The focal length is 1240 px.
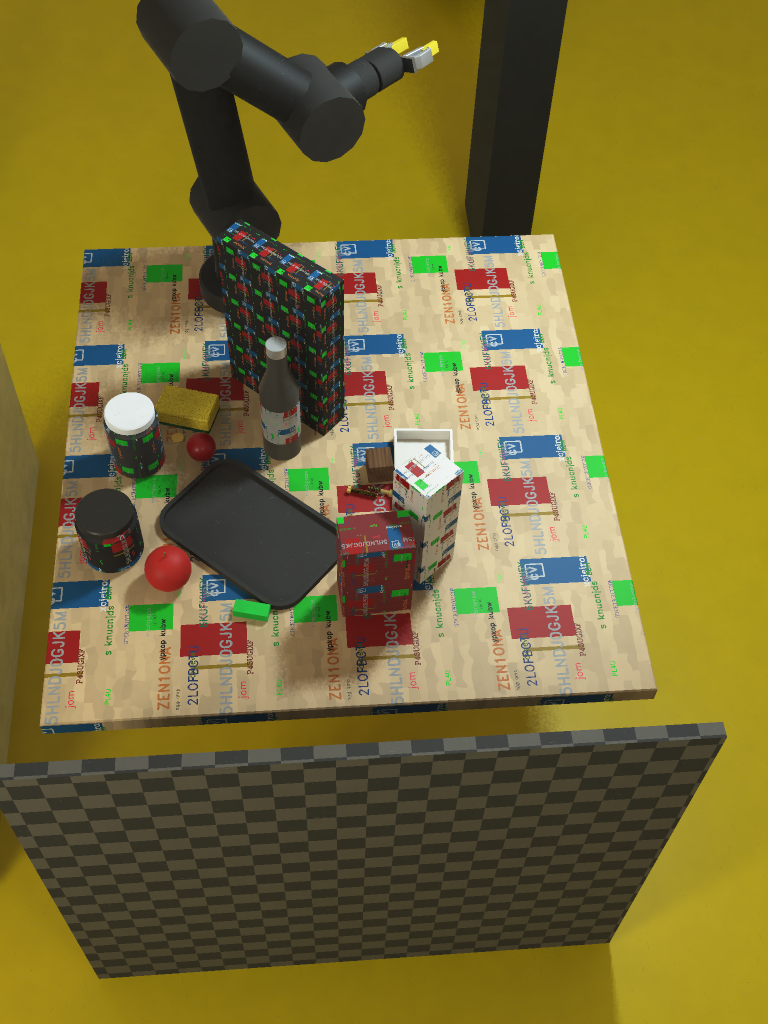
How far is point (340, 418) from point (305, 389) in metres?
0.10

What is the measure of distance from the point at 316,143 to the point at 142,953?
1287mm

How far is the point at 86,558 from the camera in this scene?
1797 millimetres

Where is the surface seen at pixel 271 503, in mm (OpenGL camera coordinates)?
(-171, 13, -1884)

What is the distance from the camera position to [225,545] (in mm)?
1837

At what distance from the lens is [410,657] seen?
1.74m

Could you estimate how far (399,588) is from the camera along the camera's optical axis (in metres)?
1.73

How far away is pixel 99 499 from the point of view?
5.779 ft

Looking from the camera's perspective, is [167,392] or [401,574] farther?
[167,392]

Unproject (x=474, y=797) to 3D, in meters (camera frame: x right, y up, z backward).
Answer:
(0.114, -0.359, -1.560)

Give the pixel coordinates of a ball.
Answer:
[201,447]

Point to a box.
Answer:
[375, 562]

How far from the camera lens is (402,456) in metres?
1.94

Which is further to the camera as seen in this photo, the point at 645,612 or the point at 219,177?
the point at 645,612

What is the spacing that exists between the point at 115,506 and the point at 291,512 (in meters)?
0.27

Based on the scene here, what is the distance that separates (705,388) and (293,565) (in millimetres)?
1420

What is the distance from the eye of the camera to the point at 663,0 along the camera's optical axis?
380.0cm

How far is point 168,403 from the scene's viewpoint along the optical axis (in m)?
1.96
